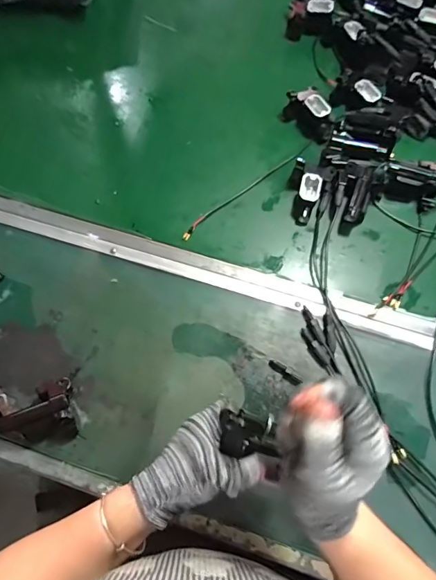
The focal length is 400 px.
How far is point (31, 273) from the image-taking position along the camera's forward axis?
0.545m

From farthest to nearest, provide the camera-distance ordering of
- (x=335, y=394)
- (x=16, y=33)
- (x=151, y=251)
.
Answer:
(x=16, y=33), (x=151, y=251), (x=335, y=394)

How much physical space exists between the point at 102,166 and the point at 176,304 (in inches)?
10.62

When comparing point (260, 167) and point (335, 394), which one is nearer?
point (335, 394)

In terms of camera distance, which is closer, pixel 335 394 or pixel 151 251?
pixel 335 394

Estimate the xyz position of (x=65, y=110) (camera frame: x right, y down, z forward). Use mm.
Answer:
(-257, -300, 694)

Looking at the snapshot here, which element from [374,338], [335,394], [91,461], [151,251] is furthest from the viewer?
[151,251]

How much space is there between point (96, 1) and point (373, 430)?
86.7 centimetres

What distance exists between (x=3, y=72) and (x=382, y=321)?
2.495ft

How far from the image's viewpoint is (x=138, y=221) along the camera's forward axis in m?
0.578

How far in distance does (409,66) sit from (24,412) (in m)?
0.739

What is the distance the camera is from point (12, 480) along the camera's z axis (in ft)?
3.966

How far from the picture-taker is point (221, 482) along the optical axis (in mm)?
327

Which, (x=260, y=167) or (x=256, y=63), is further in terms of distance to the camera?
(x=256, y=63)

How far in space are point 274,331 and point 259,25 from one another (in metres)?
0.556

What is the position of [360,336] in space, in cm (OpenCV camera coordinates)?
(18.0, 6.0, 50.6)

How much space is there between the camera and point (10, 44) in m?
0.752

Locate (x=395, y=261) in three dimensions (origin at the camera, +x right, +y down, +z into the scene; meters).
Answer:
(0.240, -0.038, 0.551)

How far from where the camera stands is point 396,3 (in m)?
0.694

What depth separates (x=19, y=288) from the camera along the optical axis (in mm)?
537

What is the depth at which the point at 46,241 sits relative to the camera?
56.1cm

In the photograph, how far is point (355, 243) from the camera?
559 millimetres

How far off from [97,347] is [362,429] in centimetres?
35.9
